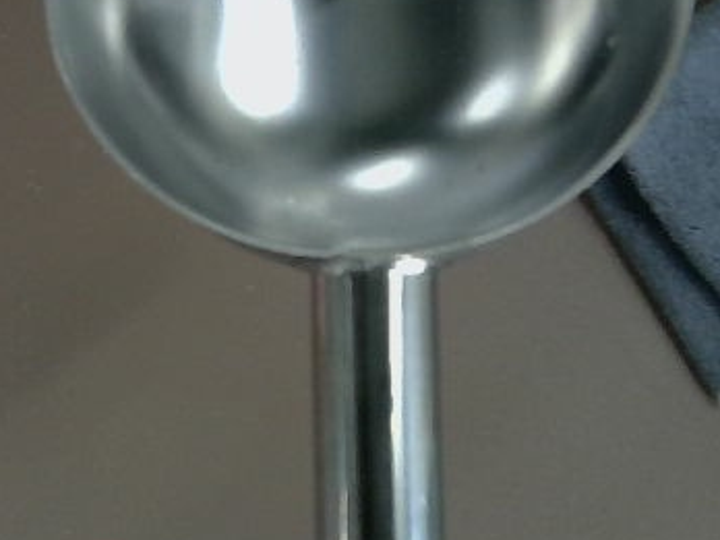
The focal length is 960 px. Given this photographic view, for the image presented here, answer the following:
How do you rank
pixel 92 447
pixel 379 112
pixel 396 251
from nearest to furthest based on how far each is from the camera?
1. pixel 396 251
2. pixel 379 112
3. pixel 92 447

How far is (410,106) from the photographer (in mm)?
137

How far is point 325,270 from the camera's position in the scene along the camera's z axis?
111 mm

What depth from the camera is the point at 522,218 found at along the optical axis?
13.3 centimetres

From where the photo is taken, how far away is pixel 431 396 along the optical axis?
0.110 m

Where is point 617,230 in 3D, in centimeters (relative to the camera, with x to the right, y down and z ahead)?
(8.1, -1.3, 30.8)

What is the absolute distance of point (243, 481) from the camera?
0.301 meters

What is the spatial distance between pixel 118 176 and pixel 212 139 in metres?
0.182

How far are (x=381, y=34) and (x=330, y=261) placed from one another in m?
0.043

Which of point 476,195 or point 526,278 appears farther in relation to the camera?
point 526,278

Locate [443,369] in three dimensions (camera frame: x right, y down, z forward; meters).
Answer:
(0.026, 0.031, 0.307)

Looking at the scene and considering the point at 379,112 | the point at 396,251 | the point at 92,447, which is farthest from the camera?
the point at 92,447

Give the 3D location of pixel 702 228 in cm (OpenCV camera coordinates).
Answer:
(10.5, -1.3, 30.2)

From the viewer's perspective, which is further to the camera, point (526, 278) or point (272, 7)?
point (526, 278)

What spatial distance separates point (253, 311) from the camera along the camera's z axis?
305 mm

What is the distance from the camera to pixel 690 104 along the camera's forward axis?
30.6cm

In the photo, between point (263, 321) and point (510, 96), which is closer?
point (510, 96)

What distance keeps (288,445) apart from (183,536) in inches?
1.70

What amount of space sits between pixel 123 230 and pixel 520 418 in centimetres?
14.0

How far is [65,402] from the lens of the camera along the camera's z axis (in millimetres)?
301

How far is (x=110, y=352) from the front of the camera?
11.92 inches

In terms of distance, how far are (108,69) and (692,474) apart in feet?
0.787
